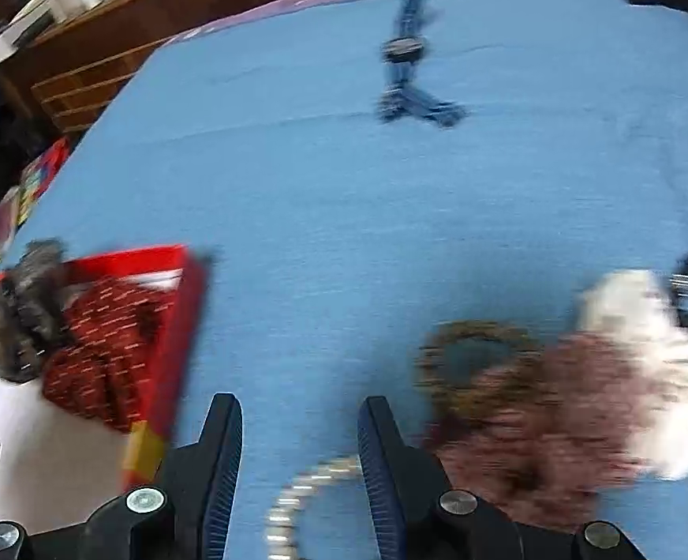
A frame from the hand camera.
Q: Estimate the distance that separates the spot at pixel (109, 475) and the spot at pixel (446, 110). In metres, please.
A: 0.326m
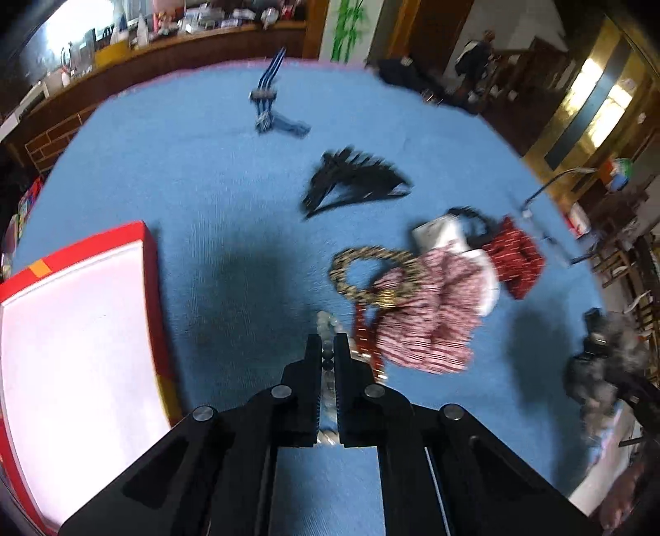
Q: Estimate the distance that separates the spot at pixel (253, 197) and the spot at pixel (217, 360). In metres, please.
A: 0.142m
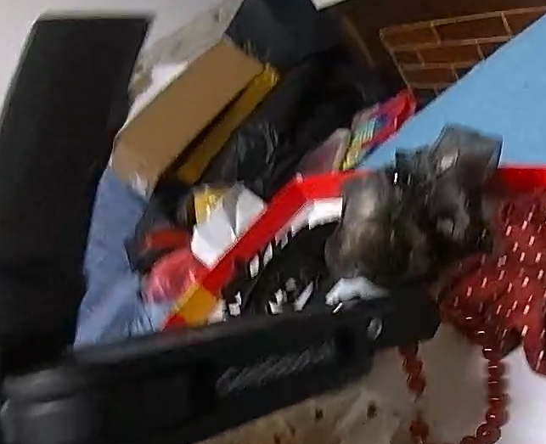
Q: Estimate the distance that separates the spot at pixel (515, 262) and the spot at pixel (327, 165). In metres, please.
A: 0.926m
